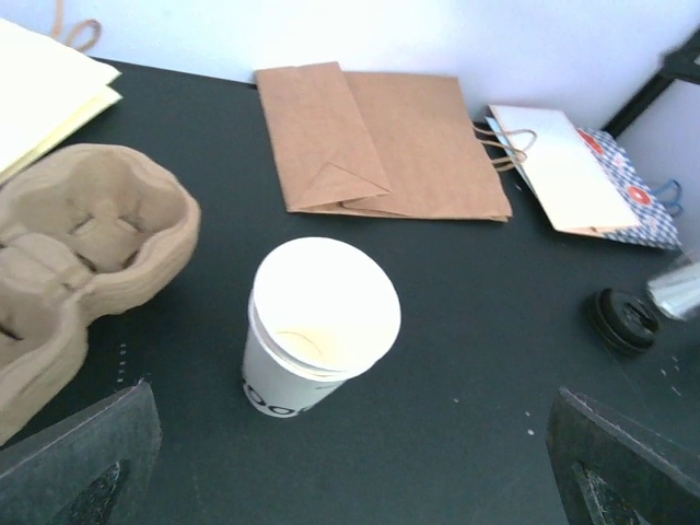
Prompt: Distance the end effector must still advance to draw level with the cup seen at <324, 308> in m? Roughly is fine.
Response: 0.17

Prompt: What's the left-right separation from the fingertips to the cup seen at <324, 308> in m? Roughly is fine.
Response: left by 0.02

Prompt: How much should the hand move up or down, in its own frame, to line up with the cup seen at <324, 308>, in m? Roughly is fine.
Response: down by 0.08

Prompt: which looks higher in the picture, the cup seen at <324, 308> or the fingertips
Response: the cup seen at <324, 308>

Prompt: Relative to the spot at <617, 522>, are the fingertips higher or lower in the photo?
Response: higher

